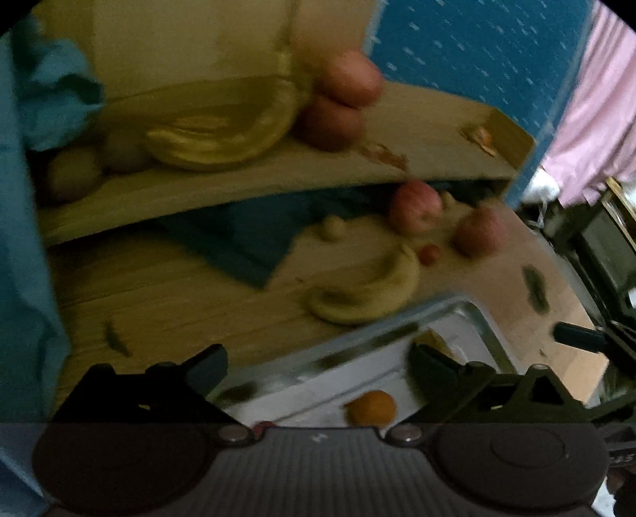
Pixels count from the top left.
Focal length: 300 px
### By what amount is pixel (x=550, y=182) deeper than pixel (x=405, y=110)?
About 43.7 inches

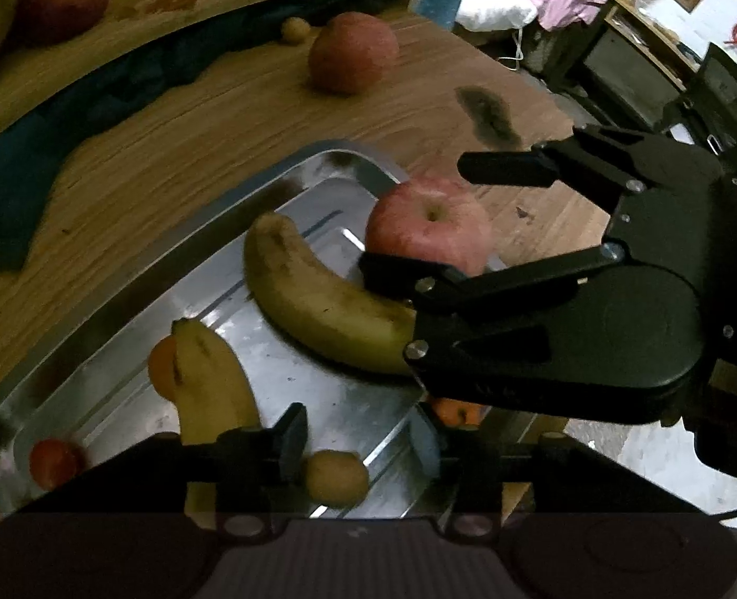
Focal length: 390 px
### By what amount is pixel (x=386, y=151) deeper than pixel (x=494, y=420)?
About 2.6 inches

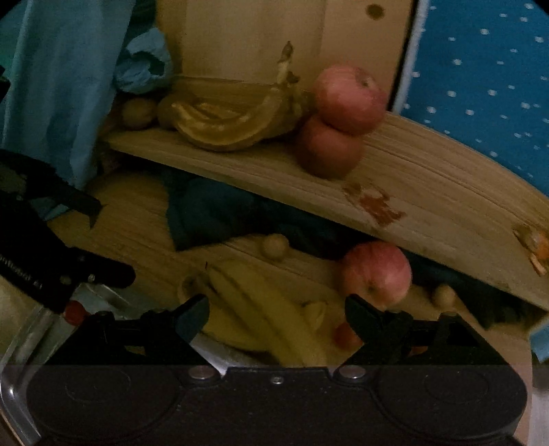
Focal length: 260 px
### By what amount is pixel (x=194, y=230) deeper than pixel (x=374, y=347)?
About 7.3 inches

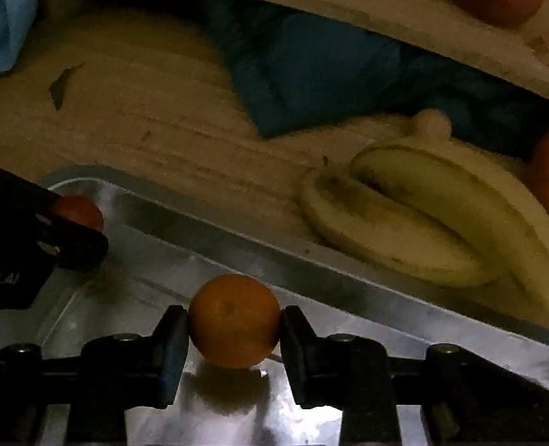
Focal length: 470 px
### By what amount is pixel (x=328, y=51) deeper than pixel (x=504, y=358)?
About 2.7 inches

